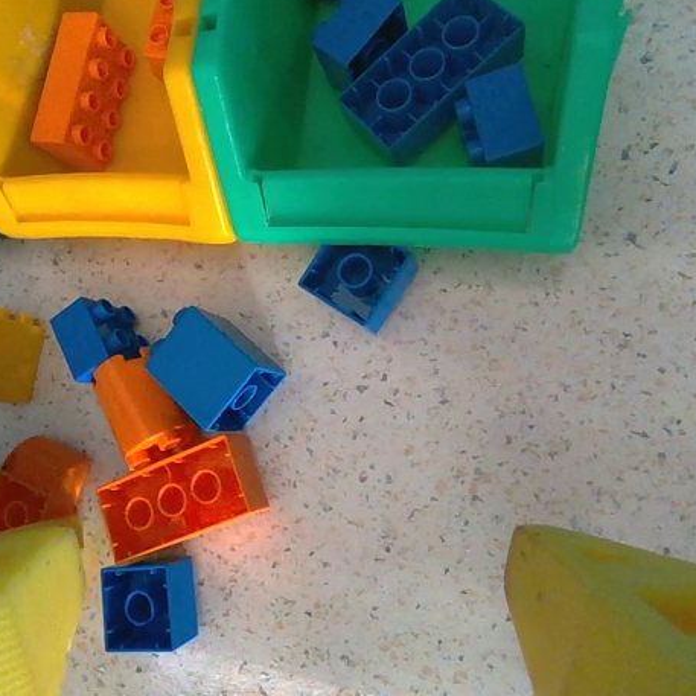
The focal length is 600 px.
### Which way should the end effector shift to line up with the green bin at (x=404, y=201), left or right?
right

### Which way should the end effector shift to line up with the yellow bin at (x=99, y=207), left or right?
left

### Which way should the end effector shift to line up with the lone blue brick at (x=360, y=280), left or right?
right

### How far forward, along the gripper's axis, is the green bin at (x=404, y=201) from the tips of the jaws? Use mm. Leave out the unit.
130

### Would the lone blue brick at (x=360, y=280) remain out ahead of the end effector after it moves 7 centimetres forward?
yep

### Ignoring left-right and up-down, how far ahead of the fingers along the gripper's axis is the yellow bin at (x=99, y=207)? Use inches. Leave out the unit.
7

